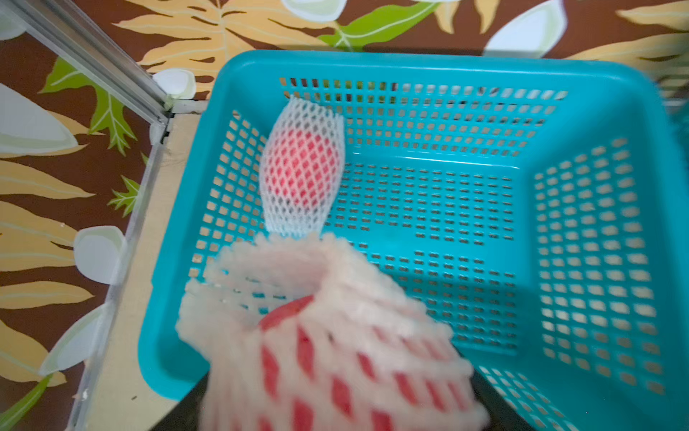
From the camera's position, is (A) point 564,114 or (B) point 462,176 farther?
(B) point 462,176

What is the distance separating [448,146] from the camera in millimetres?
267

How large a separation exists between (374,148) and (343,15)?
127mm

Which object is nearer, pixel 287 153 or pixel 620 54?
pixel 287 153

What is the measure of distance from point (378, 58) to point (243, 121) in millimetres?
138

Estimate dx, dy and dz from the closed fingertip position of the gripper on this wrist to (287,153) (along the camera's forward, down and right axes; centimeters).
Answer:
(12.4, -10.1, -5.0)

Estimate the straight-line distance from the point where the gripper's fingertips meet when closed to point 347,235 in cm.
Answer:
18.0

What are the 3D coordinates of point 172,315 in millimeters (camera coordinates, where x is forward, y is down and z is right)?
(177, 71, -125)

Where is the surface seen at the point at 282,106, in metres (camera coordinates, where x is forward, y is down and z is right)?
(0.255, -0.105, -0.064)

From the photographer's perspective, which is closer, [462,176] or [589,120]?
[589,120]

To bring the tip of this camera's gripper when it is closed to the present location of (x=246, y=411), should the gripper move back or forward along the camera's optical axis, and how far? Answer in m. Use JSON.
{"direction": "back", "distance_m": 0.055}

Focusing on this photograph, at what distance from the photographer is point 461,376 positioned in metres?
0.063

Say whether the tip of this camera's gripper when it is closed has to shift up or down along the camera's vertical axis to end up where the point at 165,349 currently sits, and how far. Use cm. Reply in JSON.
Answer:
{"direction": "down", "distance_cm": 3.9}

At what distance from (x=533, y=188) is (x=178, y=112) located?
482 millimetres

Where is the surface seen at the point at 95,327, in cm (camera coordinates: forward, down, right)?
(31.8, 14.2, -32.7)

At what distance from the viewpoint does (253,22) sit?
25.3cm

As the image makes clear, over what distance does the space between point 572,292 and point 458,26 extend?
0.818 feet

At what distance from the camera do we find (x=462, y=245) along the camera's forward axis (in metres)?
0.259

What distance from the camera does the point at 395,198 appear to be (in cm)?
28.1

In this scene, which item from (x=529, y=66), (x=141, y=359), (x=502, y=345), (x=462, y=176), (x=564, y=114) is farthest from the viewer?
(x=462, y=176)

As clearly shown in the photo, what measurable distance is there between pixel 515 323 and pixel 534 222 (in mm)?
98

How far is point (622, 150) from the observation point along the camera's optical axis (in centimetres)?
18.5

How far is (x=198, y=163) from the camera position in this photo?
0.197m

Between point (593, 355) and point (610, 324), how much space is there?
2.6cm

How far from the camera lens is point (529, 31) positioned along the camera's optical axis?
0.772 ft

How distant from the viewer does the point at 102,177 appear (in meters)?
0.317

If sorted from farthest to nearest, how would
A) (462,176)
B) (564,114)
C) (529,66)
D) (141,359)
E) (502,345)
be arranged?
(462,176), (502,345), (564,114), (529,66), (141,359)
